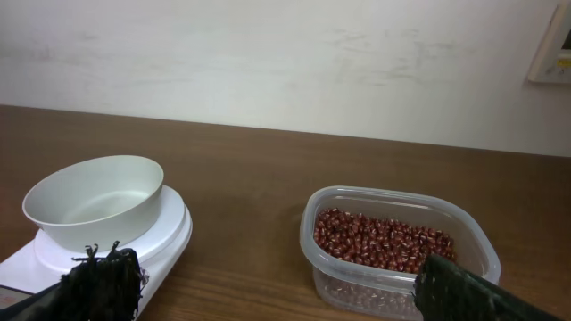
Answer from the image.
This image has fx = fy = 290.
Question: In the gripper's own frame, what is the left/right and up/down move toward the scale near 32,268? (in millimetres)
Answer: Move the gripper 236 mm to the left and 133 mm down.

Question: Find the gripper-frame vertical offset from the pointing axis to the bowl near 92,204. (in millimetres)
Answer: The gripper's vertical error to the bowl near 92,204, expressed in its own frame, is 109 mm down.

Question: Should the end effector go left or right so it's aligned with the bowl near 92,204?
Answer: Left, no doubt.

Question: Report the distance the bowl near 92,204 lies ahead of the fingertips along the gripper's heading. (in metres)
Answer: 0.200 m ahead.

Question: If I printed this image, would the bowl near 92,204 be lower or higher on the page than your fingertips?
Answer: In the image, the bowl near 92,204 appears higher than the fingertips.

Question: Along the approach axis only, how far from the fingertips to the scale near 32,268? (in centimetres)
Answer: Close to 12.9 cm.

